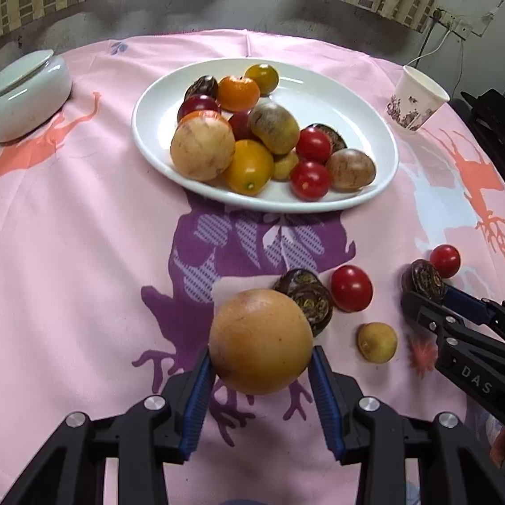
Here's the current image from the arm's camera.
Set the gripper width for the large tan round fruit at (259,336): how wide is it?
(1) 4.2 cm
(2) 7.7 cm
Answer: (1)
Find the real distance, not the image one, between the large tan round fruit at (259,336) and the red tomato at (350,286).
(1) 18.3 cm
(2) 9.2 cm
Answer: (2)
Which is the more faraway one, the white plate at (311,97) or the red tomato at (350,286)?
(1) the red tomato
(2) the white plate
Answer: (2)
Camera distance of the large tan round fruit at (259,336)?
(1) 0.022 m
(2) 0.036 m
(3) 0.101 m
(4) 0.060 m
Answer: (3)
